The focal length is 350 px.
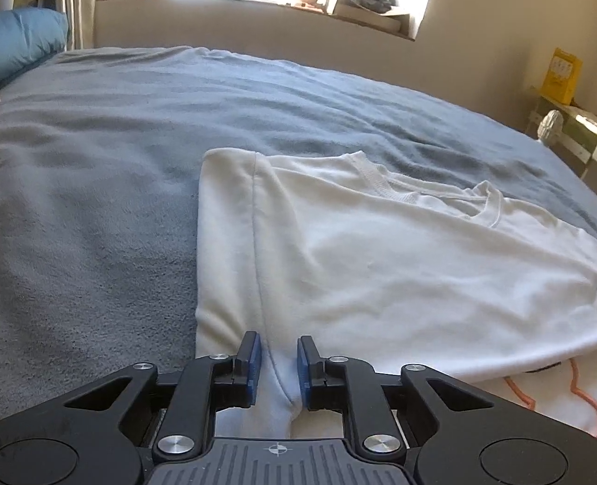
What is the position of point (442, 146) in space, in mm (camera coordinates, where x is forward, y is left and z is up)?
(501, -226, 152)

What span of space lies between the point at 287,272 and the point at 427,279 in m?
0.100

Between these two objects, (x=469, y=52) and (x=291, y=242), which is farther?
(x=469, y=52)

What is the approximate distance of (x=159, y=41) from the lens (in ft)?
4.071

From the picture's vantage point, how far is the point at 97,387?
7.4cm

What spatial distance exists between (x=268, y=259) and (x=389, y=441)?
0.152 m

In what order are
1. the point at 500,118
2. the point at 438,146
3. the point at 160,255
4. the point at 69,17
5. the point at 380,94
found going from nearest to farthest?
the point at 160,255 < the point at 438,146 < the point at 380,94 < the point at 69,17 < the point at 500,118

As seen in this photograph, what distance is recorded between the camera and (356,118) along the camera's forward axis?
491 mm

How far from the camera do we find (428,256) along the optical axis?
0.821 feet

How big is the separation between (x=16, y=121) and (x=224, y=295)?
0.392 m

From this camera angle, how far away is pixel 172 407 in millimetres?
70

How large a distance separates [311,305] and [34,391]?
6.07 inches

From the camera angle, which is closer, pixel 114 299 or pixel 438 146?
pixel 114 299

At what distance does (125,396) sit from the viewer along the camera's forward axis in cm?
7.0

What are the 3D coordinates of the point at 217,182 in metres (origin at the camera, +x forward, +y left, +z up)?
(0.253, 0.060, 0.045)

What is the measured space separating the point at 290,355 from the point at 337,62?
4.957 feet

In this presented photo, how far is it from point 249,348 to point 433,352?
4.68 inches

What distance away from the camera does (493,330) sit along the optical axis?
20.7 centimetres

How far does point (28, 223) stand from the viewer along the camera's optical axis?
200 mm

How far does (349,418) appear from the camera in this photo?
0.069m

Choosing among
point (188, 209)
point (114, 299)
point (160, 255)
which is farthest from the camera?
point (188, 209)

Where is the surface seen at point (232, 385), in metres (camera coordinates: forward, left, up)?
(0.093, 0.019, -0.041)

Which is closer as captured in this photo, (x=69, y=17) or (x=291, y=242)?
(x=291, y=242)
